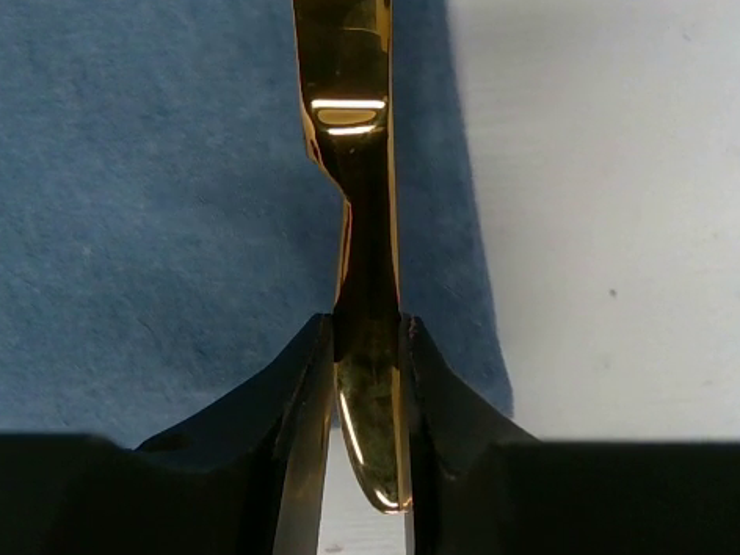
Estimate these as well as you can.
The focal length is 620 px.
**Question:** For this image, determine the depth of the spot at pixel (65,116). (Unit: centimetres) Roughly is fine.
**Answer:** 15 centimetres from the camera.

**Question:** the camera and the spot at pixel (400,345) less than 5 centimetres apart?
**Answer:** no

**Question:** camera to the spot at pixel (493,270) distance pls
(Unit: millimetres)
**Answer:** Looks like 177 millimetres.

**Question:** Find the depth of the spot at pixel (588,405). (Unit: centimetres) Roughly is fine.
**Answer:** Roughly 20 centimetres from the viewpoint.

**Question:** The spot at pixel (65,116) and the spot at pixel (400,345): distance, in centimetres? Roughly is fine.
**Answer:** Roughly 10 centimetres in a straight line.

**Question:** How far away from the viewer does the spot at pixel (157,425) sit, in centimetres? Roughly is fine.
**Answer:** 20 centimetres from the camera.

